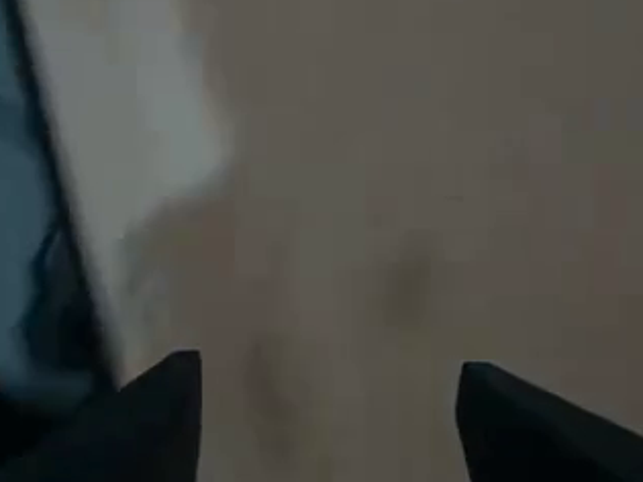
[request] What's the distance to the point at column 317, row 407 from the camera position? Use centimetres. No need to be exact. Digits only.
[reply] 36
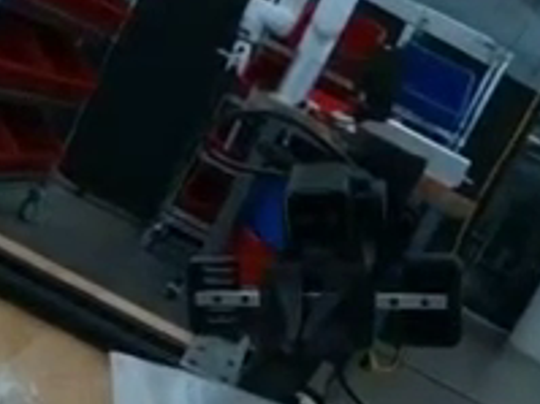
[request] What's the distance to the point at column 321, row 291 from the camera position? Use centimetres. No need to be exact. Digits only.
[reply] 59
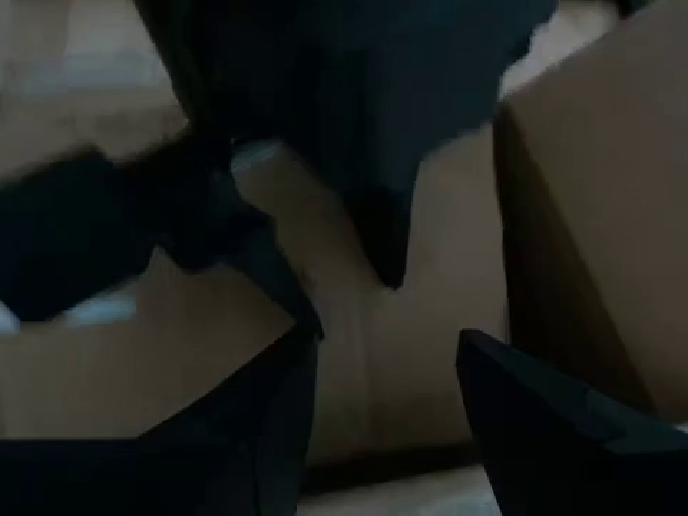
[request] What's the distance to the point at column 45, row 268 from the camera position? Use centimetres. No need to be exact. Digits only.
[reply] 12
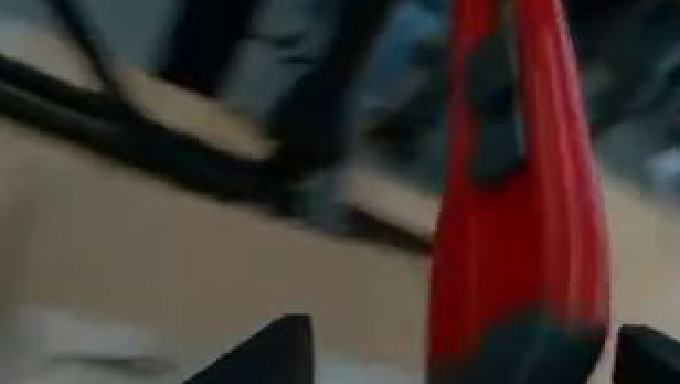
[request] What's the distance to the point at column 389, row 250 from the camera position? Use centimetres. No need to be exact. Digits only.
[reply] 89
